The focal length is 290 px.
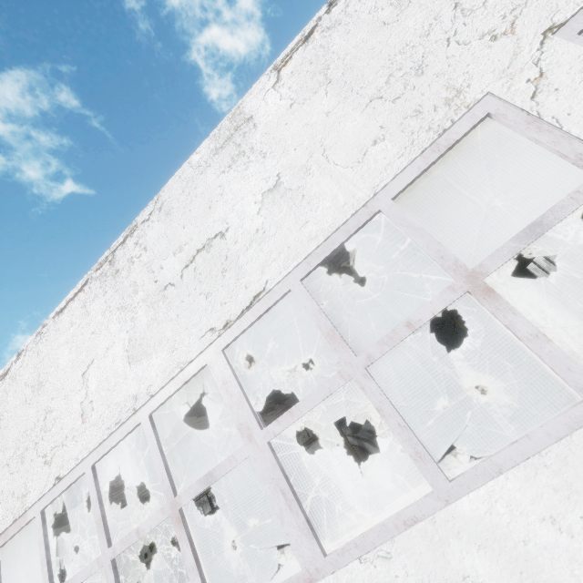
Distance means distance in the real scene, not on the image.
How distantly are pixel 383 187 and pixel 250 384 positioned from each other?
34.9ft

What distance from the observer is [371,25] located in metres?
3.61

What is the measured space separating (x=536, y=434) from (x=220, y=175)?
4.45 metres

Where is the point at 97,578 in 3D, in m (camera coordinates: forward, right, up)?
(34.19, -22.70, -33.71)

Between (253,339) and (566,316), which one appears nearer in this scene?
(253,339)

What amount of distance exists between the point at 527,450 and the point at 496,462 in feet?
0.75

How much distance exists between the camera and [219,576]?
9.69 m

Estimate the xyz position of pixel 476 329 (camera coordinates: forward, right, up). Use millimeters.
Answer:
(17844, 11348, -2314)

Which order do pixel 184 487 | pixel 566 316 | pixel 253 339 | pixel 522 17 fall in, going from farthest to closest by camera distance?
pixel 184 487, pixel 566 316, pixel 253 339, pixel 522 17

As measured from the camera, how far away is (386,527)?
2.42 m

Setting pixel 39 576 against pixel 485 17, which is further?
pixel 39 576

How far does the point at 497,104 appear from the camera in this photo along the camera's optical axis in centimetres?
277

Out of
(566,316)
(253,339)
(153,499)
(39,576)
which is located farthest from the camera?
(153,499)

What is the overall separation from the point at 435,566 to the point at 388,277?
9670mm

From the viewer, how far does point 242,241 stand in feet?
12.3

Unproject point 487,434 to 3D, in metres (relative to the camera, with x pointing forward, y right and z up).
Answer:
(13.44, 9.05, -6.57)

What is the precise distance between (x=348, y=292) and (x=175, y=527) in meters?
7.99

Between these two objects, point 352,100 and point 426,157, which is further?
point 352,100

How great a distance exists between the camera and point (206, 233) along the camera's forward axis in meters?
4.09

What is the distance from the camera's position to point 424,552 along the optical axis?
2.25m

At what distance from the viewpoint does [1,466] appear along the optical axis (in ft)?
16.7

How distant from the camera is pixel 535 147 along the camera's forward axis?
2.64m

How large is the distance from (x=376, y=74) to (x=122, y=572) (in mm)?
6794
